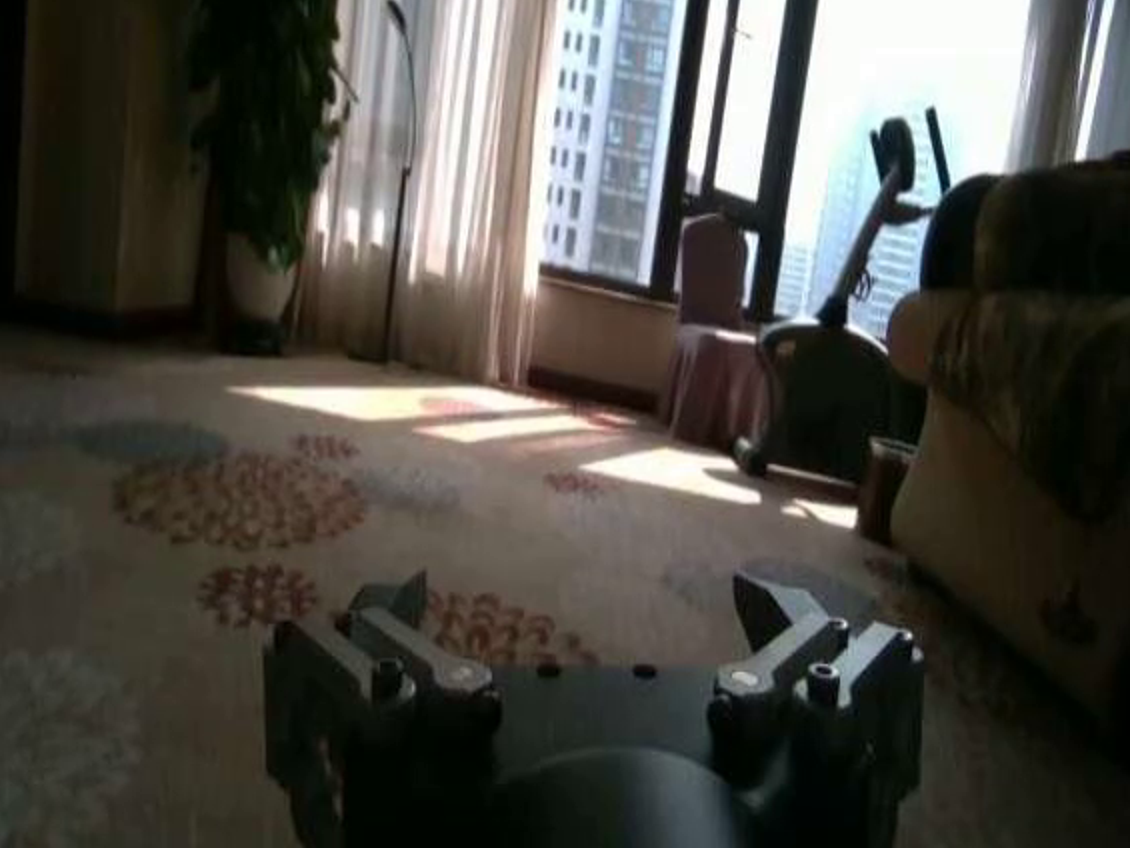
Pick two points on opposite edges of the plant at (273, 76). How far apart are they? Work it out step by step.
Physical span ≈ 64.6 cm
Edges: (190, 85), (339, 69)
Span in the image = √((339 - 190)² + (85 - 69)²) = 150 px
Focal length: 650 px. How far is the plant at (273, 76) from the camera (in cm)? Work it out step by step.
Distance = focal length · physical span / span in the image = 650 · 64.6 / 150 = 279.9 cm
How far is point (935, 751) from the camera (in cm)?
114.6
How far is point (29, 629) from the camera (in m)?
0.98
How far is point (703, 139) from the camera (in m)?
3.74
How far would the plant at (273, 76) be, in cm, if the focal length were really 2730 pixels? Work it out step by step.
Distance = focal length · physical span / span in the image = 2730 · 64.6 / 150 = 1175.7 cm
